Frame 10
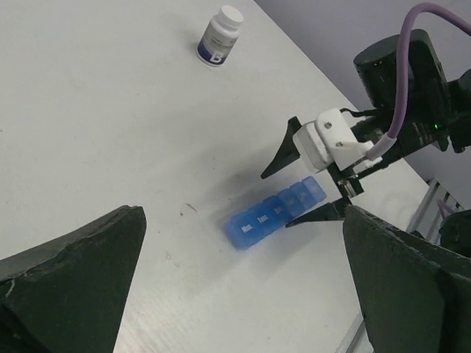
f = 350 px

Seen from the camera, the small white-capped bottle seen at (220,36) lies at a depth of 52.4 centimeters.
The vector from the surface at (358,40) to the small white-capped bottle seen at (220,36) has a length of 35.0 centimeters.
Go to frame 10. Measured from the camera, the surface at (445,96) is 31.2 centimeters away.
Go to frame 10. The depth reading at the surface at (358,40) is 71.4 centimeters.
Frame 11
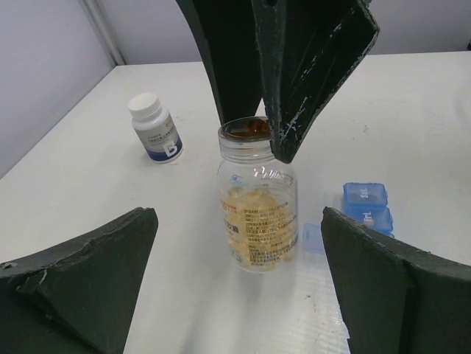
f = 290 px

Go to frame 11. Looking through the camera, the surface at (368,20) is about 13.2 centimeters away.
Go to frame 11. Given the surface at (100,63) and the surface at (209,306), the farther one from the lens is the surface at (100,63).
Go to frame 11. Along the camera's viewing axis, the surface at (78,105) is 56.7 centimeters out.
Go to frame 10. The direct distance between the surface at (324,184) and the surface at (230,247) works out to 21.4 centimeters.
